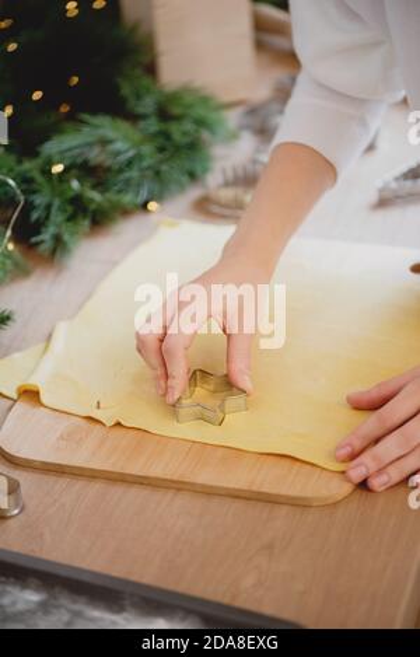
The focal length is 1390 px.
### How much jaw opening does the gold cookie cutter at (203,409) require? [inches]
2.4 inches

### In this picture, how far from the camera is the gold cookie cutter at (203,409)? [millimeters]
1171 millimeters

